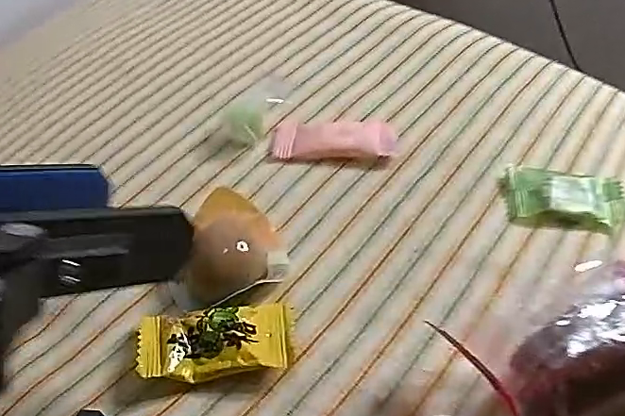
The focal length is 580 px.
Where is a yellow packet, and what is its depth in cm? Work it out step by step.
Pixel: (210, 342)
Edges: (137, 354), (292, 333)
Size in pixels = √((292 − 137)² + (354 − 333)²) = 156 px
Actual size ≈ 4.7 cm
Distance from the camera = focal length × actual size / size in pixels = 580 × 4.7 / 156 = 17.5 cm
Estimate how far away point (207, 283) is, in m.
0.190
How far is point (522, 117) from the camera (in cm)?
22.7
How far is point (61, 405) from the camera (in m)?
0.172
